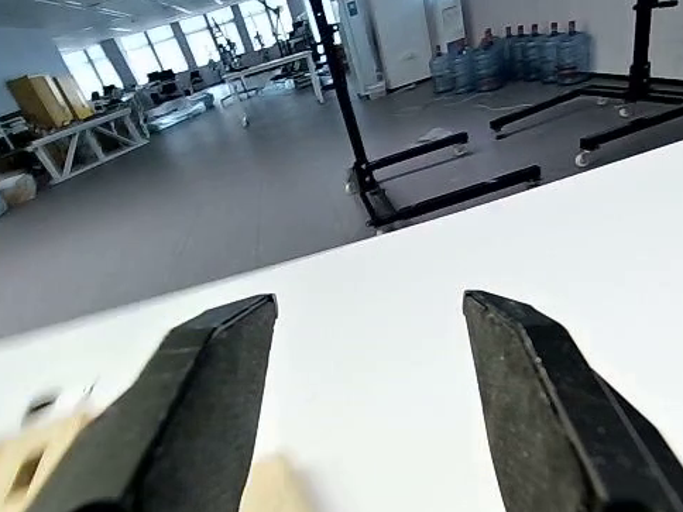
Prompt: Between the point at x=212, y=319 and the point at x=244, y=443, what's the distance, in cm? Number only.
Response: 2.5

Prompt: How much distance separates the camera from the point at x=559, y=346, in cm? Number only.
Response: 6.7

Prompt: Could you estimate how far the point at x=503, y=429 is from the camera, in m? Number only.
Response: 0.076

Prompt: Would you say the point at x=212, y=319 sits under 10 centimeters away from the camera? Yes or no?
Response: yes

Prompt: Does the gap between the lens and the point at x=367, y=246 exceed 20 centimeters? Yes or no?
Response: yes

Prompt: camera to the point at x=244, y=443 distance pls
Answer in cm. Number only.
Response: 8.1

